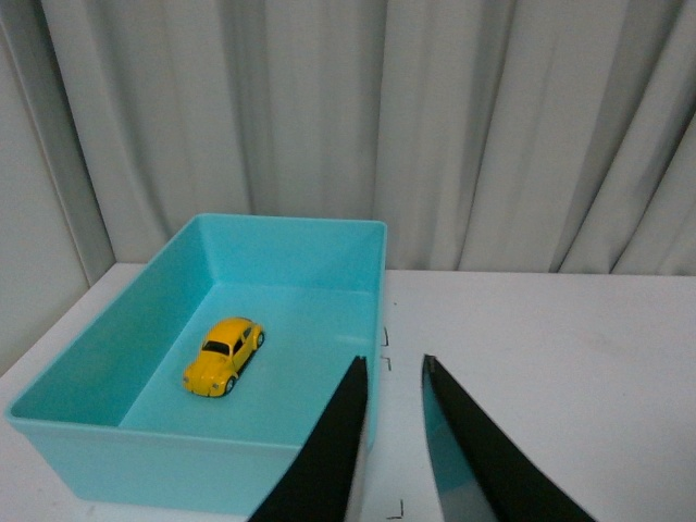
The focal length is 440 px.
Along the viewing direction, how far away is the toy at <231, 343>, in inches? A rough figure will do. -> 17 inches
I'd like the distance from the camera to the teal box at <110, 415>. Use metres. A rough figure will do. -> 0.37 metres
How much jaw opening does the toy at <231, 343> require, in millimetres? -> 46 millimetres
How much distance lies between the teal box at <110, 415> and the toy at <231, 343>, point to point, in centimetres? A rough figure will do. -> 12 centimetres
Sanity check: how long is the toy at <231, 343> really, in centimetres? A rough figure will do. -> 9 centimetres
